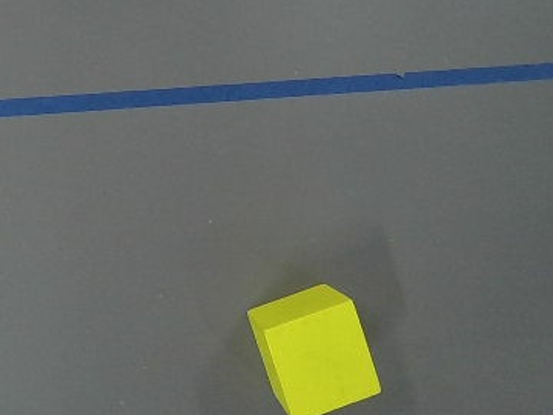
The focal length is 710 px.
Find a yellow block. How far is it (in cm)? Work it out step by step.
Pixel: (309, 332)
Edge pixels: (295, 293), (334, 408)
Size in the image = √((334 - 295)² + (408 - 293)²) = 121 px
Actual size ≈ 6.4 cm
Distance = focal length · actual size / size in the image = 710 · 6.4 / 121 = 37.6 cm
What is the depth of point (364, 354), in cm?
37.0
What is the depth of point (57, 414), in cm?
40.1
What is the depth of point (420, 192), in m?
0.425
